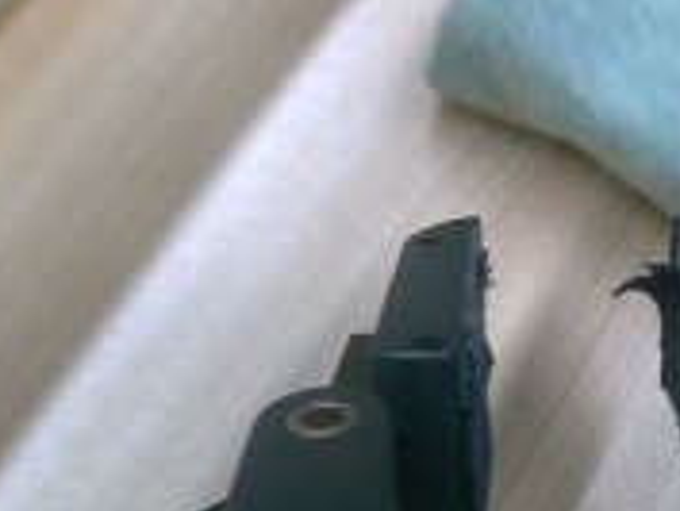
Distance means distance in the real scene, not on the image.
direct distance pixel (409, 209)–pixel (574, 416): 4.2 centimetres.
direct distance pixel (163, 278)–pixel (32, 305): 1.9 centimetres.
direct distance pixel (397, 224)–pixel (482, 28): 3.3 centimetres.
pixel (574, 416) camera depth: 12.0 centimetres.
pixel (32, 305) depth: 13.4 centimetres.
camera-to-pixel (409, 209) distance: 13.4 centimetres.
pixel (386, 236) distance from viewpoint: 13.3 centimetres.
